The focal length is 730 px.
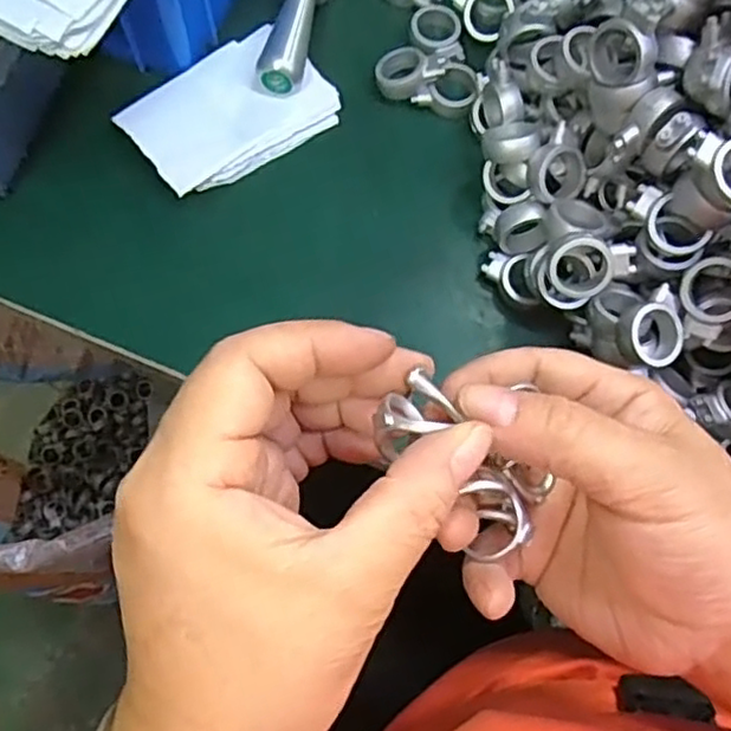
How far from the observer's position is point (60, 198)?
345mm

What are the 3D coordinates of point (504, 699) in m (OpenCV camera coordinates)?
(0.062, 0.149, 0.325)

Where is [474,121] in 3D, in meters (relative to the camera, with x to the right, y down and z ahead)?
(0.053, -0.119, 0.356)

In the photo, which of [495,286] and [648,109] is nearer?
[648,109]

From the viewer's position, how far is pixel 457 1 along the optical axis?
0.371 m

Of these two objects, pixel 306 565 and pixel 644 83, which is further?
pixel 644 83

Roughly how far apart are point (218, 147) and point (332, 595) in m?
0.243

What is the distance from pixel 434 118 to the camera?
364 millimetres

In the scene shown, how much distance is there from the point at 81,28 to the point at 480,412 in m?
0.198

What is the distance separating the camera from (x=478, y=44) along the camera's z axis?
0.374m

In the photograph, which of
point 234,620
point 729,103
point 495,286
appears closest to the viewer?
point 234,620

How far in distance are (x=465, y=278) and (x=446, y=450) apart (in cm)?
17.5

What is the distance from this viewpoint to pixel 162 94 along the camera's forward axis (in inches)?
13.72

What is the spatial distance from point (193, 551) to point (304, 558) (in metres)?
0.025

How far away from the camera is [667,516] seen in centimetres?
18.9

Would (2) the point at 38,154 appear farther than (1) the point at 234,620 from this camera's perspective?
Yes

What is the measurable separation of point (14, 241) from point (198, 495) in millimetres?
236

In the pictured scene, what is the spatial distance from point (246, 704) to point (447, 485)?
0.067 m

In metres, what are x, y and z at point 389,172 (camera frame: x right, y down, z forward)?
(0.012, -0.094, 0.356)

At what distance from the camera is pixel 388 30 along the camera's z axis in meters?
0.381

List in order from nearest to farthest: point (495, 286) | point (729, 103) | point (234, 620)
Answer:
point (234, 620) < point (729, 103) < point (495, 286)

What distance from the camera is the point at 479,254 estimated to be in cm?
34.1

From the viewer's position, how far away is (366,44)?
38.0cm
